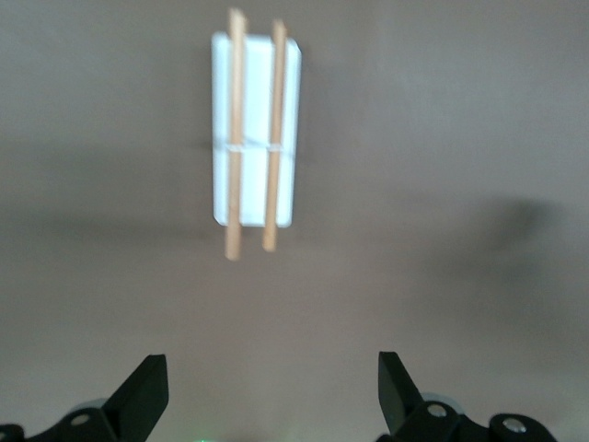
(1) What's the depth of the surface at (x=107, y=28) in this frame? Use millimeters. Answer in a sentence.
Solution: The camera is separated from the surface at (x=107, y=28) by 420 millimeters.
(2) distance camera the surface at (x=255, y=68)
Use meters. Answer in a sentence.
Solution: Measured from the camera, the surface at (x=255, y=68) is 0.45 meters away.
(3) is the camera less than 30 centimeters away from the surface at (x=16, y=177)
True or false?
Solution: False
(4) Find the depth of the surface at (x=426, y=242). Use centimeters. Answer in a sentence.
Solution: The surface at (x=426, y=242) is at a depth of 55 centimeters.
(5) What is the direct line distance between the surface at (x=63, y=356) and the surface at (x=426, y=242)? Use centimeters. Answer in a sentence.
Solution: Taking depth into account, the surface at (x=63, y=356) and the surface at (x=426, y=242) are 58 centimeters apart.
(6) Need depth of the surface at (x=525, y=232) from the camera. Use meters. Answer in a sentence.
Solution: The camera sees the surface at (x=525, y=232) at a depth of 0.57 meters.
